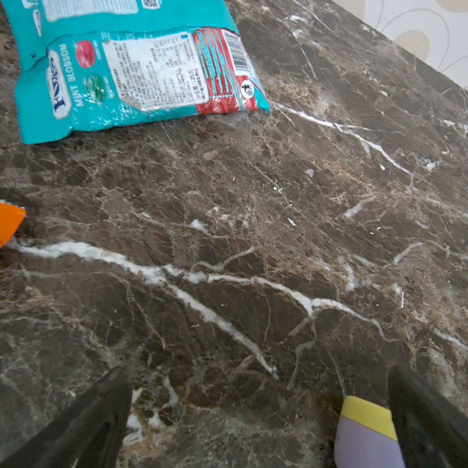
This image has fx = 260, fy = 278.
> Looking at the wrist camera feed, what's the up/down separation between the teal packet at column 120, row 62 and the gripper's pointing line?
up by 10.4 centimeters
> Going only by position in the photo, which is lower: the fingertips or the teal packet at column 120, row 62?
the fingertips
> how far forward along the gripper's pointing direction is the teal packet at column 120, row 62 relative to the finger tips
13.9 centimeters
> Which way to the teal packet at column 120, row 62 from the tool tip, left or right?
left
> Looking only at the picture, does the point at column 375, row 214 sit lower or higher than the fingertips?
higher
